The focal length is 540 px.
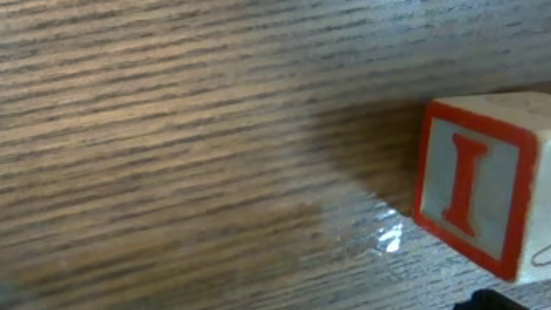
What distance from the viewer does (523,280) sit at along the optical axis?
0.342ft

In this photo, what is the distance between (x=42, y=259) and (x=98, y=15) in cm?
4.6

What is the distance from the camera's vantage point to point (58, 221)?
96 millimetres

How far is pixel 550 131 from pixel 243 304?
68 mm

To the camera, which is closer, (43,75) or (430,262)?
(43,75)

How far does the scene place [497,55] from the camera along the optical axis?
0.126 meters

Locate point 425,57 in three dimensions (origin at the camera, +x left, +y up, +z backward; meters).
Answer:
(-0.031, 0.021, -0.118)

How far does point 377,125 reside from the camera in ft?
0.388

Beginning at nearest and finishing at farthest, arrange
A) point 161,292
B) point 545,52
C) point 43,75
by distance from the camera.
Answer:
point 43,75 < point 161,292 < point 545,52

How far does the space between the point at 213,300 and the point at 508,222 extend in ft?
0.195

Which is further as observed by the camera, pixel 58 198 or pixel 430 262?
pixel 430 262

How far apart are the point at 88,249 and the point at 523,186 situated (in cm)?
7.9

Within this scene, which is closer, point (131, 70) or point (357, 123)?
point (131, 70)

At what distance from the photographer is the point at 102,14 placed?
0.290 feet

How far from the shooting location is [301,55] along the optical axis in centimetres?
10.6

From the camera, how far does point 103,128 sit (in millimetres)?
95

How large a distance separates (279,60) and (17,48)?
48mm

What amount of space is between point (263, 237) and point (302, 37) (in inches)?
1.67

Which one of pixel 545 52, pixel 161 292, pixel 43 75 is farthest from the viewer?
pixel 545 52

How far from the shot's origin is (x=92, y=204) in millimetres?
98

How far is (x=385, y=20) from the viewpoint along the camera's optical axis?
11.1cm

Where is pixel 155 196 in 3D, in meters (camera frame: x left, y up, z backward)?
(0.023, -0.008, -0.103)

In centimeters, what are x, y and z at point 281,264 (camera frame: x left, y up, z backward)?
(-0.1, -2.4, -11.9)
